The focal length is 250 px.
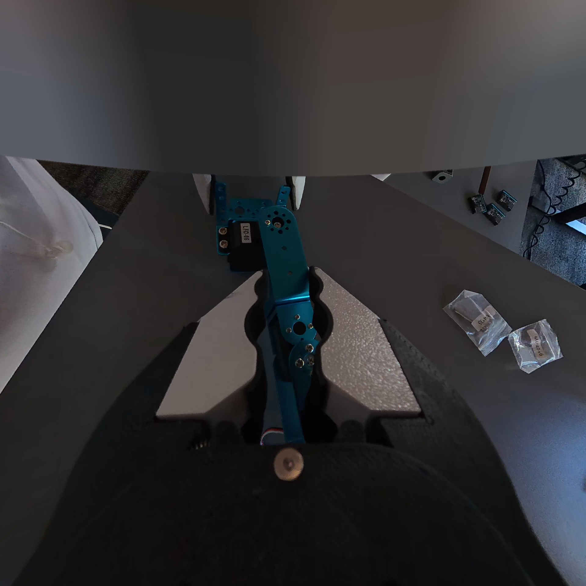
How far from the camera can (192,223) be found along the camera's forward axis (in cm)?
20.8

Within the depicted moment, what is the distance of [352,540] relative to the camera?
41mm

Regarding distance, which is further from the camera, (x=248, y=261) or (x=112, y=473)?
(x=248, y=261)

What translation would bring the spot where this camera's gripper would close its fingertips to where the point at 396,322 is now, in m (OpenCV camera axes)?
(0.098, 0.041, 0.075)

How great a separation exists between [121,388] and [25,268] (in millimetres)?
134

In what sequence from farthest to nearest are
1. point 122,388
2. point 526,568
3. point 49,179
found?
point 49,179, point 122,388, point 526,568

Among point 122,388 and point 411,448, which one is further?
point 122,388

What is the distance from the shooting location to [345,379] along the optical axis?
0.072 m

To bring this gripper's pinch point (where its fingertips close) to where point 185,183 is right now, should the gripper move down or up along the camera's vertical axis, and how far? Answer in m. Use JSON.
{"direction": "up", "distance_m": 0.082}

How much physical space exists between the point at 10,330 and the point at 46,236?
3.30 inches

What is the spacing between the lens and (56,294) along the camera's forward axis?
0.228 m

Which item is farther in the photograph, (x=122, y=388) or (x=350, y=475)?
(x=122, y=388)

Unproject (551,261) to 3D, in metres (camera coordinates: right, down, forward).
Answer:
(1.747, -0.212, 1.663)

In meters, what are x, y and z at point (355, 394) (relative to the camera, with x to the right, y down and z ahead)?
(0.017, 0.028, 0.068)

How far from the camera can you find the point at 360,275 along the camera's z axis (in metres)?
0.230

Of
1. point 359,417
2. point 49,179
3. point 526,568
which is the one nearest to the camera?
point 526,568

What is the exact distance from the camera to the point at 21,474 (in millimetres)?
159

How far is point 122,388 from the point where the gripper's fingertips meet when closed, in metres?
0.149

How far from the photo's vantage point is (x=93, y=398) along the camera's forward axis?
173mm

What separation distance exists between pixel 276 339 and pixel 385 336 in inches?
3.10

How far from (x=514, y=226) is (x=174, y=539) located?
1018mm

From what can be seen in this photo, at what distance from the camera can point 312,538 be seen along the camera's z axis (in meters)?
0.041

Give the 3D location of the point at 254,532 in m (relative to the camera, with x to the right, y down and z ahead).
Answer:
(-0.007, 0.041, 0.042)

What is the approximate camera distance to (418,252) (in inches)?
9.67

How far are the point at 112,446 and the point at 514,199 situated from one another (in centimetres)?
104.0

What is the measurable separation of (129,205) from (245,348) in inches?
7.49

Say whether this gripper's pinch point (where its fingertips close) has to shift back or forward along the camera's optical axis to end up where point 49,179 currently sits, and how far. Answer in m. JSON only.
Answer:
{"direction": "forward", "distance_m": 0.109}
